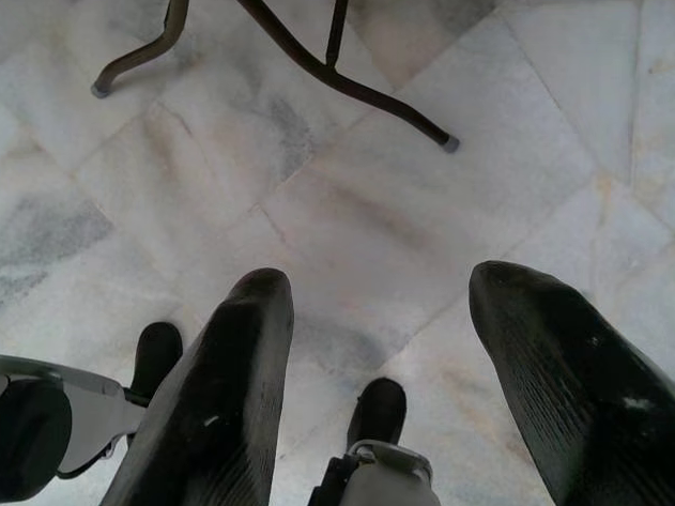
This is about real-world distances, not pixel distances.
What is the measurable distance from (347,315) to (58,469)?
0.40m

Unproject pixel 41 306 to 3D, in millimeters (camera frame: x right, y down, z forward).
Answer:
(-475, 86, 694)

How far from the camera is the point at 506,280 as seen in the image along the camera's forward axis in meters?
0.09

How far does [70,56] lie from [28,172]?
228mm

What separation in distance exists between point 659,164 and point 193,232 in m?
0.74

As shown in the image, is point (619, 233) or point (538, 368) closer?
point (538, 368)

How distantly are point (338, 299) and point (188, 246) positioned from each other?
254 mm

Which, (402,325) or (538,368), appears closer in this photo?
(538,368)

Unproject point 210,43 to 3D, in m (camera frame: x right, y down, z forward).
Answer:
(-0.224, -0.370, 0.760)

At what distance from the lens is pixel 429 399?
636 mm

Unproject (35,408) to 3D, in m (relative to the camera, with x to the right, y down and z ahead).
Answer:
(-0.227, 0.117, 0.327)

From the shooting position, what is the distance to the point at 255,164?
0.71 meters

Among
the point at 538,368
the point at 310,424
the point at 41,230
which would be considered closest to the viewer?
the point at 538,368

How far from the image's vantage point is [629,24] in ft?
2.37

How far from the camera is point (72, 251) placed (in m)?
0.71

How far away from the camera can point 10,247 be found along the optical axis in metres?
0.72

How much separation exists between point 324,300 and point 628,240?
473 millimetres

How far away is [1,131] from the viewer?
76.2cm

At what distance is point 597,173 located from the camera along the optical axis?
0.68 meters

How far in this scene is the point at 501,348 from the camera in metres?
0.09

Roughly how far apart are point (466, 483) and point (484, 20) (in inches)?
28.91

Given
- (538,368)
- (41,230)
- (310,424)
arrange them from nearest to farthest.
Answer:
(538,368)
(310,424)
(41,230)
